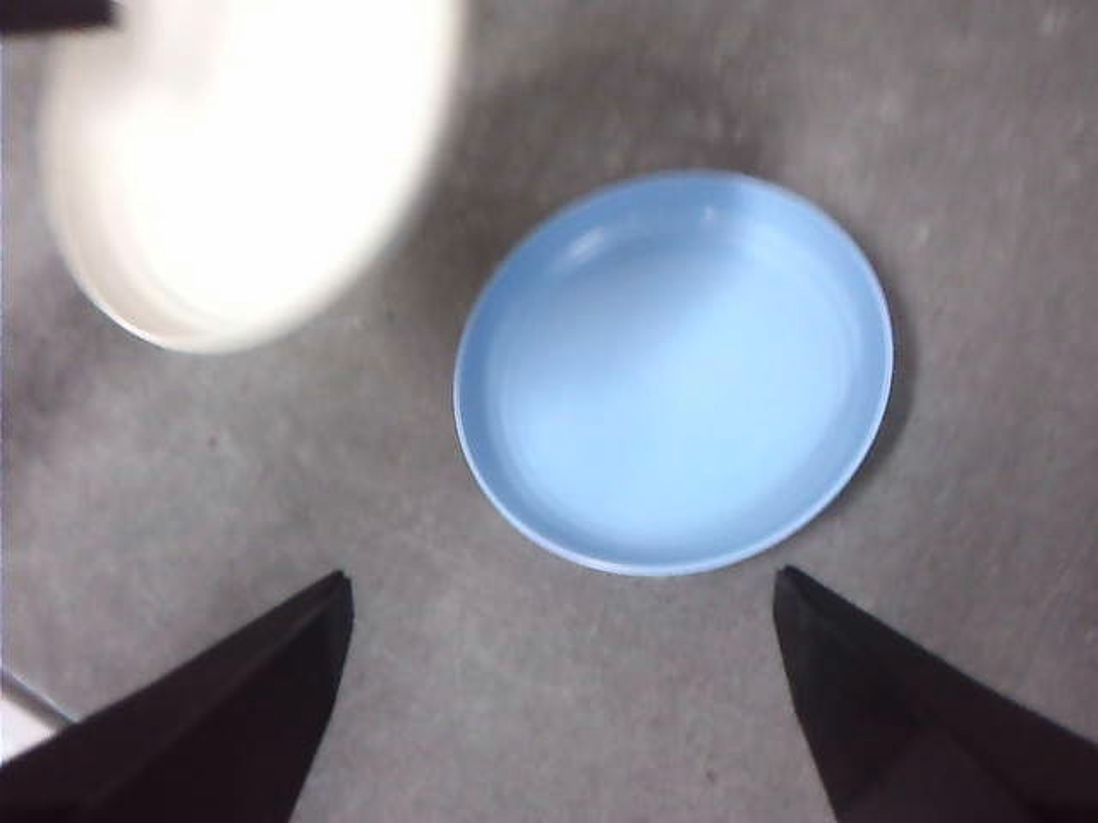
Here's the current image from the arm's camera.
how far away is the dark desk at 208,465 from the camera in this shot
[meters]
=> 0.432 meters
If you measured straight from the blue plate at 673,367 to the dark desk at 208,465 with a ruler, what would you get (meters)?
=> 0.262 meters
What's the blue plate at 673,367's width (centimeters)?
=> 19.8 centimeters
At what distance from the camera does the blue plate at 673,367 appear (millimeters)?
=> 374 millimeters
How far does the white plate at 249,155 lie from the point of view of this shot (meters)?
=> 0.295 meters
